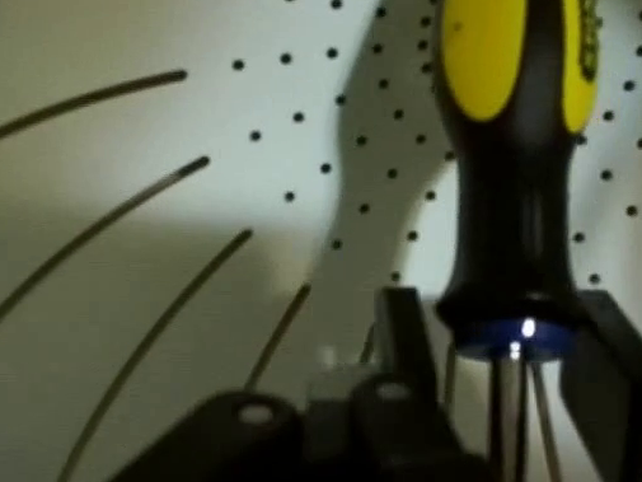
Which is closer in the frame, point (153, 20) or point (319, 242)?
point (153, 20)

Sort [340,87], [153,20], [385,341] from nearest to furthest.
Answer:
[385,341] < [153,20] < [340,87]

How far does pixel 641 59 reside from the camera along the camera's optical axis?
0.204 m

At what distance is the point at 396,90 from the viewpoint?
20.7cm

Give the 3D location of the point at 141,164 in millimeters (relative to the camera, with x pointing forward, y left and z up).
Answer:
(190, 36, 15)

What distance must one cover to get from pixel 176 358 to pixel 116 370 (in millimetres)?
17

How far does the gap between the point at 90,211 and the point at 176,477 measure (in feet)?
0.282

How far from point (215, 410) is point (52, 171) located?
7.2cm

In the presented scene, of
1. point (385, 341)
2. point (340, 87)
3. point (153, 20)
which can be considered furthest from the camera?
point (340, 87)

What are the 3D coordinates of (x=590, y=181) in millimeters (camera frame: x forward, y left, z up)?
(214, -62, 14)

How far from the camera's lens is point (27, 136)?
167 mm

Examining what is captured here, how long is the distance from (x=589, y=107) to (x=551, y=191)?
0.064ft

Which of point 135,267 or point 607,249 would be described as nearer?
point 135,267

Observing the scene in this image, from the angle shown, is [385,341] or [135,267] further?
[135,267]

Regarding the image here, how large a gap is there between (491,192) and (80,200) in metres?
0.077

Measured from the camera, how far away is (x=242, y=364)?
0.211m

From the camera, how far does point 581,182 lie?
0.702 feet

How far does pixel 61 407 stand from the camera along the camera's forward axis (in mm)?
173

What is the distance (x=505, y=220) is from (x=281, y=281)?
6.6 cm

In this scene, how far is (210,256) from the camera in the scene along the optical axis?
203 millimetres

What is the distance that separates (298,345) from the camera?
21.7 centimetres

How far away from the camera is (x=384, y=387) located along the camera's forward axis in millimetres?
127

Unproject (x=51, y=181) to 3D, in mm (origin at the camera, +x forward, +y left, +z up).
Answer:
(172, 50, 11)
